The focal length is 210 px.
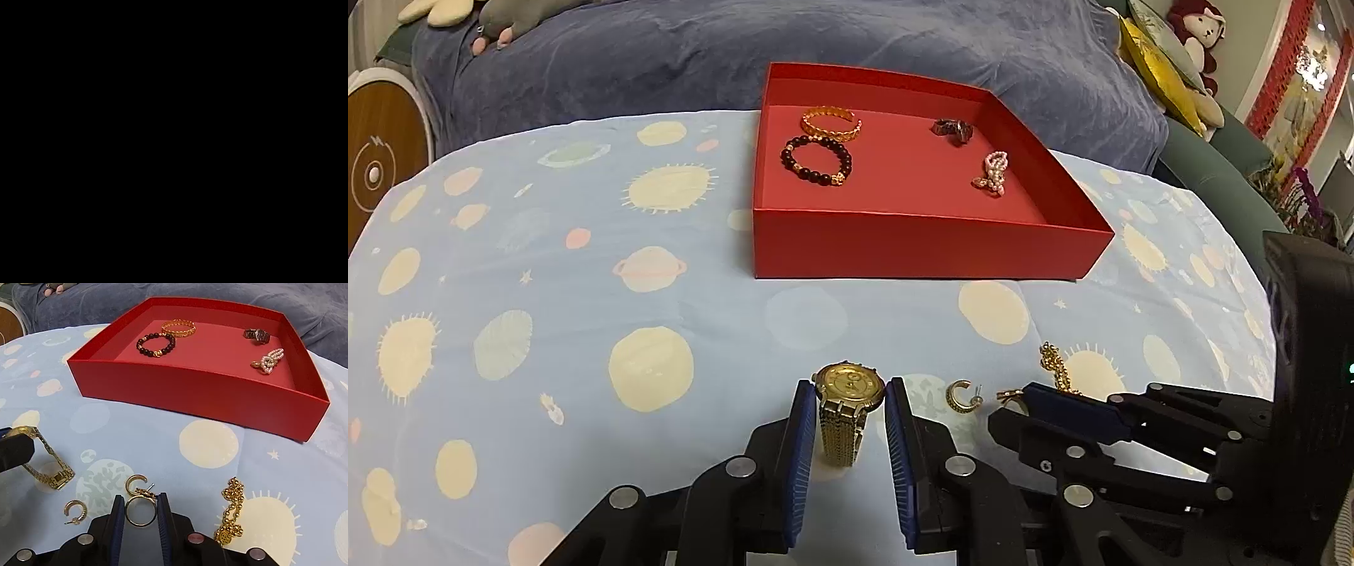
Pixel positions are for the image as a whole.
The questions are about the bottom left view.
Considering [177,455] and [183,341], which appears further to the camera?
[183,341]

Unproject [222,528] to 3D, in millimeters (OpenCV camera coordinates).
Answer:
(35, 67, 121)

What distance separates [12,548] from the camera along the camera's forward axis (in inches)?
3.90

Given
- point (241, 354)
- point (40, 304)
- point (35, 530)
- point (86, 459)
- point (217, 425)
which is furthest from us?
point (40, 304)

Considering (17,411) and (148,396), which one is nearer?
(148,396)

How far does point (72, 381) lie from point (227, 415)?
0.191 m

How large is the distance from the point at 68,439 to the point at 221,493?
14.1 centimetres

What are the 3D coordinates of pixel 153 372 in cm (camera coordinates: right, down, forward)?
(-1.6, -4.2, 16.3)

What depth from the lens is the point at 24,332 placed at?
0.876 metres

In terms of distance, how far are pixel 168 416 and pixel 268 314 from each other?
10.52 inches

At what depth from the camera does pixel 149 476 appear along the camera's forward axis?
0.148 metres

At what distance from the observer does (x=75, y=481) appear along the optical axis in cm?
14.4

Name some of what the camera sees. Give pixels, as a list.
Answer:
- gold chain [231,514]
- gold hoop earring [75,510]
- gold ring [139,514]

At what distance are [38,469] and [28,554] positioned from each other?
0.119m

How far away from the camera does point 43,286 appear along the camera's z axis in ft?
2.691

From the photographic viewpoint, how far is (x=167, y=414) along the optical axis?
0.625 ft

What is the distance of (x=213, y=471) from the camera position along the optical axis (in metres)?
0.150

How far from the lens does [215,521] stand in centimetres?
12.5
